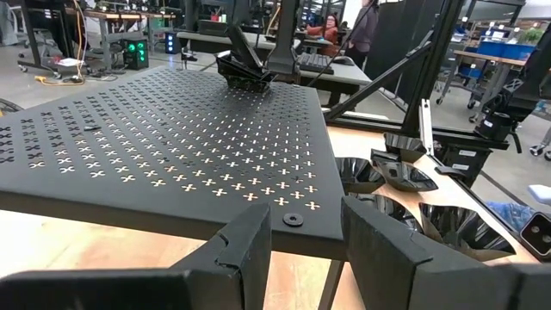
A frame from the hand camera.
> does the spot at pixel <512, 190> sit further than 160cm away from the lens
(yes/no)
yes
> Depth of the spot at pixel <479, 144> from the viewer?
around 78.9cm
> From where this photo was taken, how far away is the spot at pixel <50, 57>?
around 365.1cm
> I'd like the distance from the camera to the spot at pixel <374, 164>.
around 56.8cm
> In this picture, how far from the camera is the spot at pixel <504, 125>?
around 76.4cm
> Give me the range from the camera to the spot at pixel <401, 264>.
around 6.2cm
